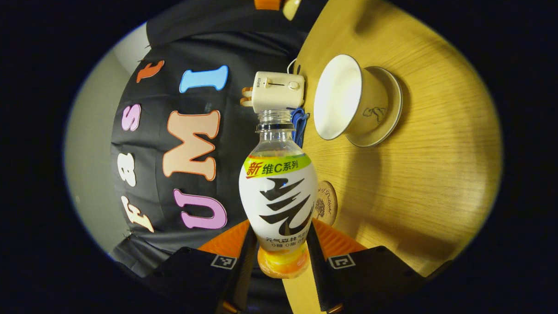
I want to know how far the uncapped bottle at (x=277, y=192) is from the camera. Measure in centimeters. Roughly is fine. ~9 cm
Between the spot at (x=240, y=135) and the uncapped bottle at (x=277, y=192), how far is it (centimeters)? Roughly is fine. ~64 cm
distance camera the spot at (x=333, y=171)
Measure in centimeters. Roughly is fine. ~20 cm
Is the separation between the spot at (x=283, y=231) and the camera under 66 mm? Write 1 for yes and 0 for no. 0
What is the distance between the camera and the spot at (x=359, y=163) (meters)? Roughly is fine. ~0.14 m
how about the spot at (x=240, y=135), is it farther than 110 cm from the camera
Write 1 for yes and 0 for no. 0
